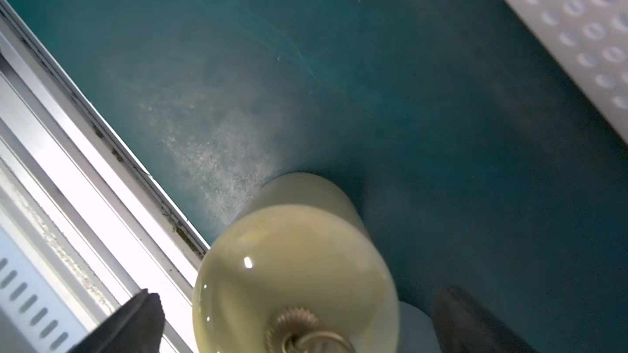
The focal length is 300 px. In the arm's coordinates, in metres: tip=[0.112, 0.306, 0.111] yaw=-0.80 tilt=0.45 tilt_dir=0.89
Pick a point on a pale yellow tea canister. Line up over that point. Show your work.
Pale yellow tea canister: pixel (296, 261)
Going straight down, the gripper lands at: (295, 298)
Error right in the picture ~ 0.000 m
Error up in the picture ~ 0.011 m
Picture right, in the arm's axes = (cos(yaw), sin(yaw)) = (cos(-0.80), sin(-0.80)) = (0.697, -0.717)
Picture up, in the arm's axes = (-sin(yaw), cos(yaw)) = (0.717, 0.697)
Move = error right * picture right + error up * picture up = 0.000 * (0.697, -0.717) + 0.011 * (0.717, 0.697) = (0.008, 0.008) m
Goal = tip + move = (0.112, 0.306) + (0.008, 0.008) = (0.120, 0.314) m
Distance to move = sqrt(0.008**2 + 0.008**2) = 0.011 m
Lined up before the move (within 0.02 m)? 0.011 < 0.02, so yes
